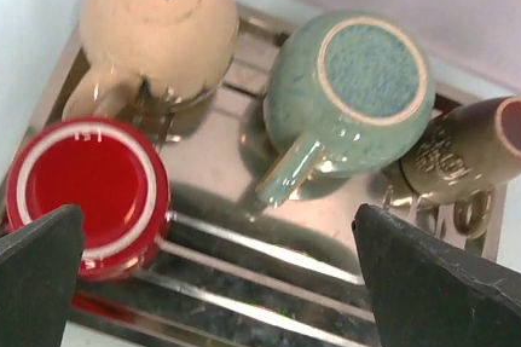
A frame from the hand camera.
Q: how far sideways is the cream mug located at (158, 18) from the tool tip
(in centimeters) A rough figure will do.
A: Left: 3 cm.
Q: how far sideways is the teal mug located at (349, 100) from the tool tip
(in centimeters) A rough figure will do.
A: Right: 8 cm.
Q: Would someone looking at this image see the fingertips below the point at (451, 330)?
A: No.
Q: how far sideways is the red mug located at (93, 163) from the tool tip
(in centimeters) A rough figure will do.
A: Left: 7 cm.
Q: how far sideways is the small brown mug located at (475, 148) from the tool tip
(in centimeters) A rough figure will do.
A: Right: 16 cm.
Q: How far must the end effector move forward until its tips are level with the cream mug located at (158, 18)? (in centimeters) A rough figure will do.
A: 15 cm.
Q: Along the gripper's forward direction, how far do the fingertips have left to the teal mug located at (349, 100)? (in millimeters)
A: 123 mm.
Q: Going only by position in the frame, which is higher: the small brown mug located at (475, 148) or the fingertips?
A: The small brown mug located at (475, 148).
